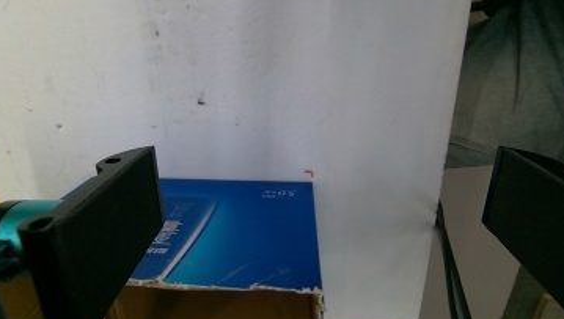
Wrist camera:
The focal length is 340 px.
### Give me the depth of the surface at (x=113, y=84).
That's 34.4 centimetres.

### please estimate depth for the surface at (x=528, y=258)
8.3 centimetres, roughly.

### Can you see whether the surface at (x=486, y=294) or the surface at (x=288, y=76) is farther from the camera?
It would be the surface at (x=486, y=294).

### distance camera the surface at (x=225, y=252)
The camera is 25.8 centimetres from the surface at (x=225, y=252).

### Compute the depth of the surface at (x=418, y=190) in camera coordinates.
Approximately 37.4 centimetres.

### I want to know how far the surface at (x=373, y=91) is from the camera.
Looks like 33.6 centimetres.

